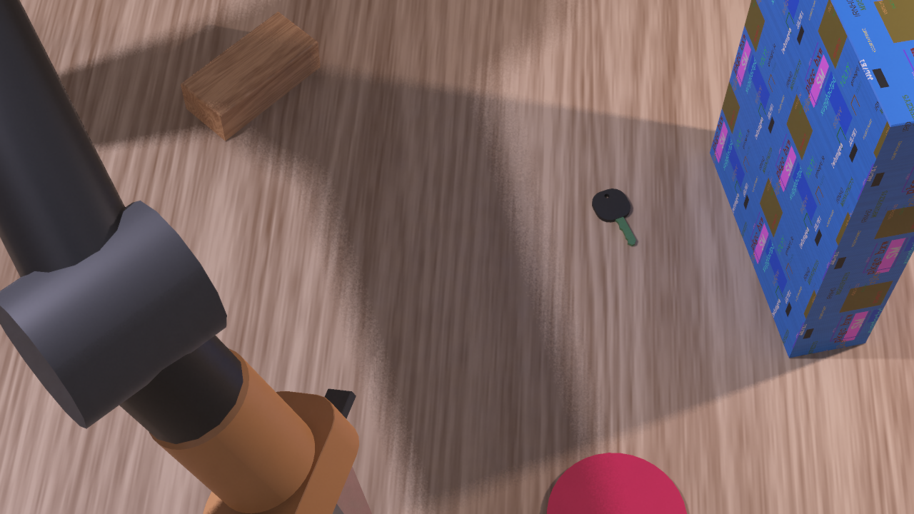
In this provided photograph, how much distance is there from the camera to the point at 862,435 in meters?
1.048

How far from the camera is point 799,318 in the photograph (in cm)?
104.3

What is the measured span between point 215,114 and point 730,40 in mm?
438

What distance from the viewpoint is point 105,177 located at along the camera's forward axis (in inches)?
25.32

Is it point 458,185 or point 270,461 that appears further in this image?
point 458,185

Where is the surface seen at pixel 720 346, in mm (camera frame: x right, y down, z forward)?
(196, 66, 1085)

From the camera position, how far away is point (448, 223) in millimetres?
1139

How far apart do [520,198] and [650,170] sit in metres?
0.108

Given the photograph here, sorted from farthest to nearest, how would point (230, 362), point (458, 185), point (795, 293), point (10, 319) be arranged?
point (458, 185) → point (795, 293) → point (230, 362) → point (10, 319)

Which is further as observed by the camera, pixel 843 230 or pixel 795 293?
pixel 795 293

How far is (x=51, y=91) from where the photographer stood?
636 millimetres

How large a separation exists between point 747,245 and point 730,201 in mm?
41

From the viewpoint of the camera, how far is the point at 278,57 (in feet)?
3.873

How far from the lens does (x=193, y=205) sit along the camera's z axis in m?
1.144

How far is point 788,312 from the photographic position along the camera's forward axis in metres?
1.062

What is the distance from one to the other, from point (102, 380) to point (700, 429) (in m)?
0.546

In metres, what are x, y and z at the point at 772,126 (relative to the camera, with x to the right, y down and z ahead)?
(0.222, -0.092, 1.028)
